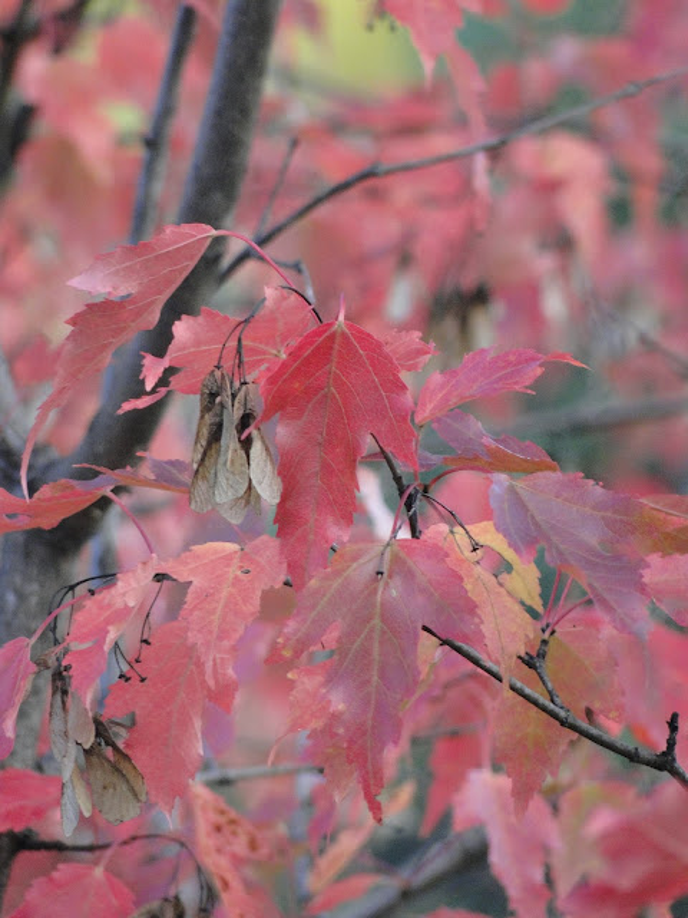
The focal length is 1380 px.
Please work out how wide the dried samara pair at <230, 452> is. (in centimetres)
around 1.5 cm
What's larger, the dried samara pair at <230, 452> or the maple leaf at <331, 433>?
the maple leaf
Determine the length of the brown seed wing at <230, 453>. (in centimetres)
around 2.5 cm
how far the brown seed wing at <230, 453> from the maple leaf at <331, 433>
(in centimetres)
around 2.1 cm
